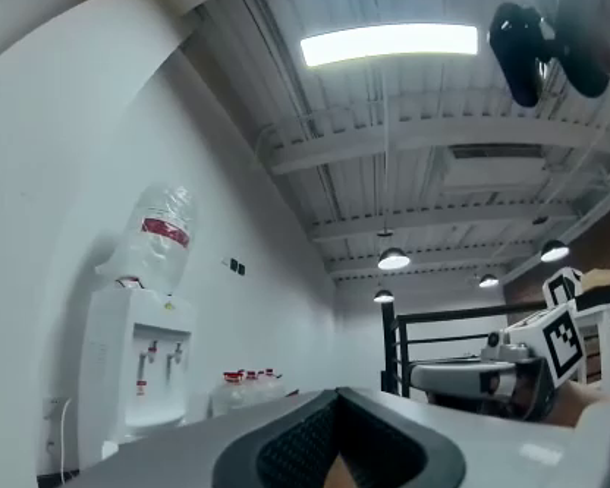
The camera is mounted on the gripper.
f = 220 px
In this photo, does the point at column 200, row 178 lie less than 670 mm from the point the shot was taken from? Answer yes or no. No
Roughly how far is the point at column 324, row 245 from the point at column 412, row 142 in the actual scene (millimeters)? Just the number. 2975
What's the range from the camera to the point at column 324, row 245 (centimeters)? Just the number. 501.3
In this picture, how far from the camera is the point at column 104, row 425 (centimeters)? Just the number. 33.8
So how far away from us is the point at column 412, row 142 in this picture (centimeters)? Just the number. 241.0
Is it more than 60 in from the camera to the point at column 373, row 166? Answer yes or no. Yes
